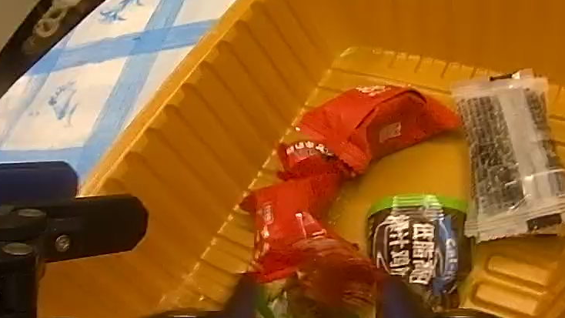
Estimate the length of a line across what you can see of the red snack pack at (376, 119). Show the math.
Actual size ≈ 3.4 cm
Endpoints: (362, 88), (392, 152)
Size in pixels = sqrt((392 - 362)^2 + (152 - 88)^2) = 71 px
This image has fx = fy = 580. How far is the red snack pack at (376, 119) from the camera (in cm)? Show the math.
Depth = focal length * actual size / size in pixels = 580 * 3.4 / 71 = 27.8 cm
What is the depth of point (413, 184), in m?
0.271
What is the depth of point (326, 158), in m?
0.273
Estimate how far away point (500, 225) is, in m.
0.226
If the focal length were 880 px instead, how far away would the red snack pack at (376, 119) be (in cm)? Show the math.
Depth = focal length * actual size / size in pixels = 880 * 3.4 / 71 = 42.1 cm
